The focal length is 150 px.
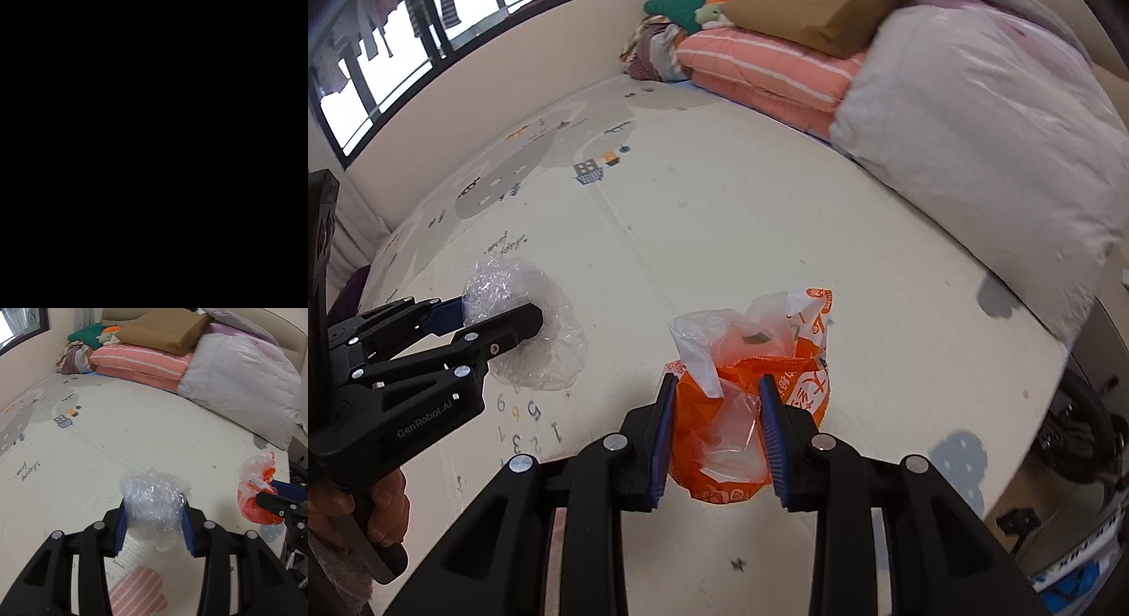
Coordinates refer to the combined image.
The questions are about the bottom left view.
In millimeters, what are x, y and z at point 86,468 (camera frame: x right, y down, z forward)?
(-172, 16, 344)

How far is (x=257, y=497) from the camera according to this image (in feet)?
0.400

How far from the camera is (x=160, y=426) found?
44.2 centimetres

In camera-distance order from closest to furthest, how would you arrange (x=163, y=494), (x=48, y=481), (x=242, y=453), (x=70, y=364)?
(x=163, y=494) < (x=48, y=481) < (x=242, y=453) < (x=70, y=364)

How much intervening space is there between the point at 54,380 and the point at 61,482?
3.253 ft

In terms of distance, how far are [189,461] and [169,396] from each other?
32.5 centimetres

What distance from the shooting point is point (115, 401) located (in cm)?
52.4

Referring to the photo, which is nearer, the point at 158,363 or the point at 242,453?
the point at 242,453

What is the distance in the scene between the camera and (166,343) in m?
0.417

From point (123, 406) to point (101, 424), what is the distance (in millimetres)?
120

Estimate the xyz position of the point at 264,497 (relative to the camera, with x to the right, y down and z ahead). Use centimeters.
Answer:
(11.2, 3.6, 11.3)

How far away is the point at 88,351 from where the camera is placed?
2.254 feet

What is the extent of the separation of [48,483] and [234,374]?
64.2cm

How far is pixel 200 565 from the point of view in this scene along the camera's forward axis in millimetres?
221

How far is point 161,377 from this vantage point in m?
0.549

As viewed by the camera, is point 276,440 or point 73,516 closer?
point 73,516

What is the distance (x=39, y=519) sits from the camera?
0.836 feet
